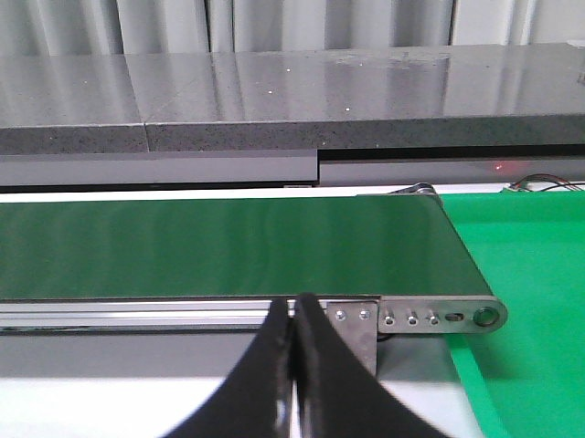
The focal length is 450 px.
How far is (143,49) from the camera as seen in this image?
1159 mm

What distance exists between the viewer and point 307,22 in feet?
3.649

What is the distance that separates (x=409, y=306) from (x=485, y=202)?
0.259 meters

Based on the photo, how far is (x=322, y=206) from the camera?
0.409 m

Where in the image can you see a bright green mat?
(530, 300)

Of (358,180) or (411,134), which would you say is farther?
(358,180)

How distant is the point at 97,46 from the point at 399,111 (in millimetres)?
898

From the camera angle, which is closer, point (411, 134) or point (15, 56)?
point (411, 134)

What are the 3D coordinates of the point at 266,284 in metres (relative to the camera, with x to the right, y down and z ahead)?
(-0.016, 0.052, 0.310)

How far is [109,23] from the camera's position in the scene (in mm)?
1120

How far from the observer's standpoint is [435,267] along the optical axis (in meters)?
0.320

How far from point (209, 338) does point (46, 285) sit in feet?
0.416

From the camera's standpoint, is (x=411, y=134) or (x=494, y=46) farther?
(x=494, y=46)

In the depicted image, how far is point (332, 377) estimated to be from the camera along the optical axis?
76 mm

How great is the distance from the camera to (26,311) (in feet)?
0.998

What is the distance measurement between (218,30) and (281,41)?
165mm

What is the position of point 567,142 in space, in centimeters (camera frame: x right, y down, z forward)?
(34.5, -8.2, 56.5)

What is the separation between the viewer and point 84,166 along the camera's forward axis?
0.612m
